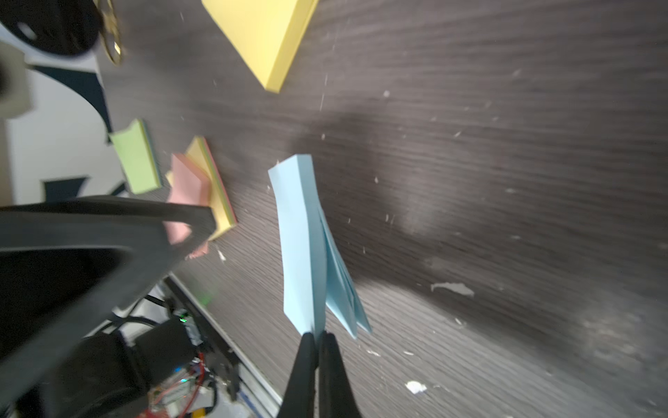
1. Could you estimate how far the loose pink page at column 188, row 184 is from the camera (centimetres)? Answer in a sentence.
In this image, the depth of the loose pink page at column 188, row 184 is roughly 20.7 centimetres.
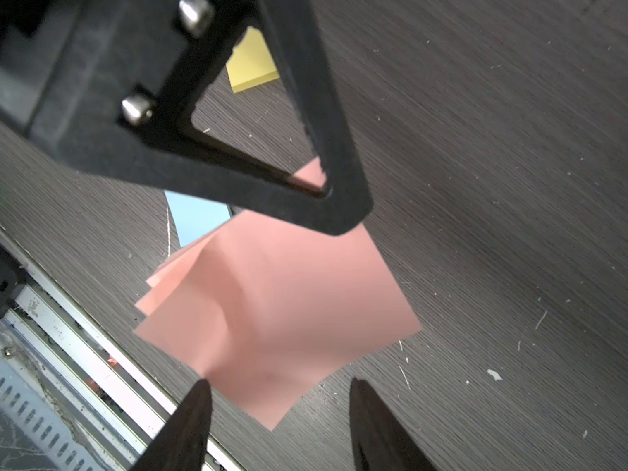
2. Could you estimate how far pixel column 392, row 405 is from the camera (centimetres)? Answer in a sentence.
In this image, the depth of pixel column 392, row 405 is roughly 24.9 centimetres.
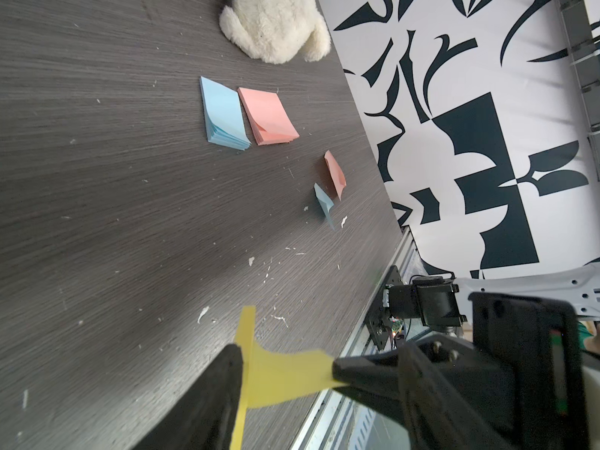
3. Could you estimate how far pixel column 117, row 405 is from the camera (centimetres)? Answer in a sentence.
In this image, the depth of pixel column 117, row 405 is roughly 18.9 centimetres.
